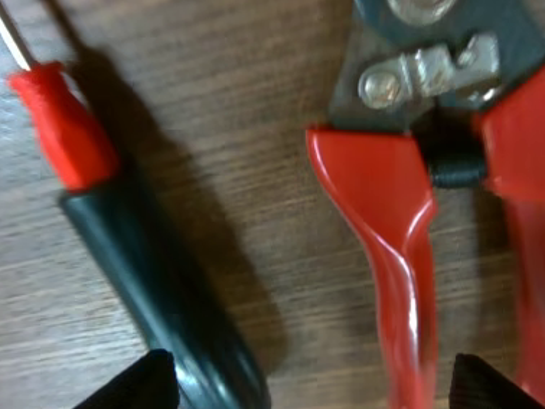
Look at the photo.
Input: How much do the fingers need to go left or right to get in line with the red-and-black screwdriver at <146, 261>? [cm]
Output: 4 centimeters left or so.
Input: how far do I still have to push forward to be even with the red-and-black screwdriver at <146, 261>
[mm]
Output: 12 millimeters or so.
